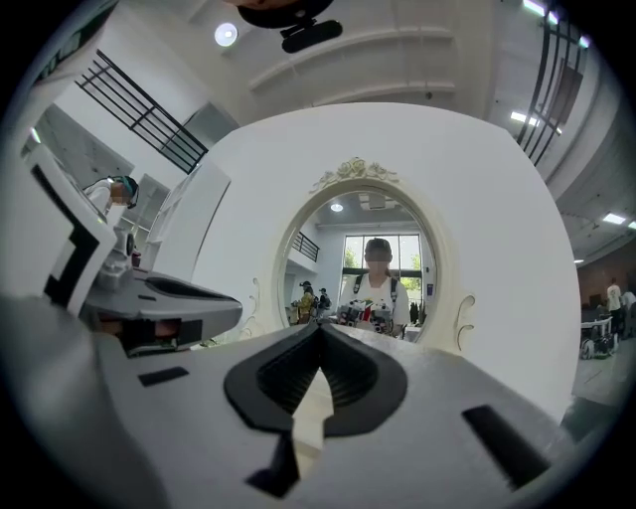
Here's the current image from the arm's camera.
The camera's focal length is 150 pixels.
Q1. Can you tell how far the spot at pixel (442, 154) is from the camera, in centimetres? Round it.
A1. 39 centimetres.

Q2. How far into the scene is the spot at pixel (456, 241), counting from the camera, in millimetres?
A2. 286 millimetres.

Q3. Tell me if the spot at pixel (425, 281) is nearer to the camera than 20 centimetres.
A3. No.

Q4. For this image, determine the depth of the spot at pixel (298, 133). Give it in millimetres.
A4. 799 millimetres.

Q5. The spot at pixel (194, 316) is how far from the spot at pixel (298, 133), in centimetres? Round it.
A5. 107 centimetres.

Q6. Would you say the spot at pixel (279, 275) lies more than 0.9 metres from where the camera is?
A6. No.

